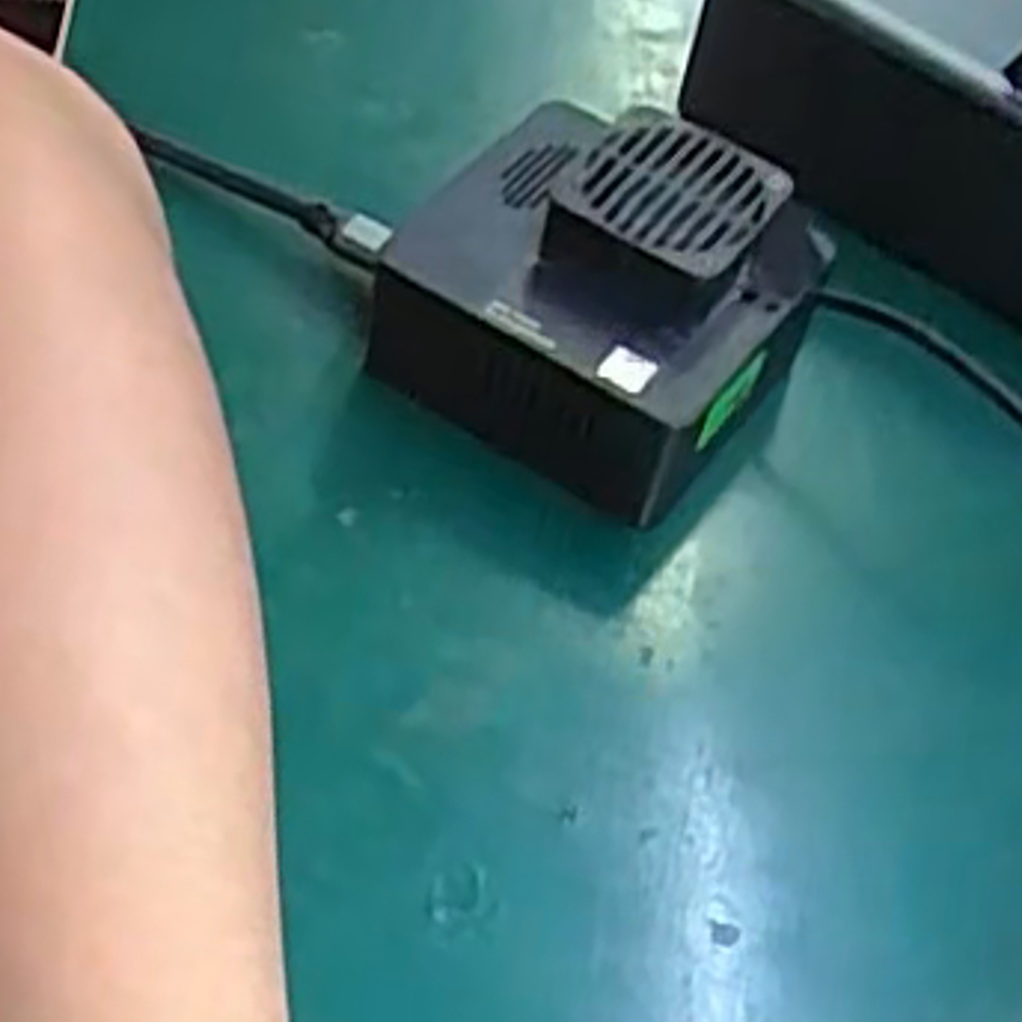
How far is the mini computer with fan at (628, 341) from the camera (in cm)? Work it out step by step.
Opposite edges: (429, 193), (770, 392)
True span ≈ 8.6 cm
Apparent span = √((770 - 429)² + (392 - 193)²) = 395 px
Focal length ≈ 1670 px
Depth = focal length · true span / apparent span = 1670 · 8.6 / 395 = 36.4 cm
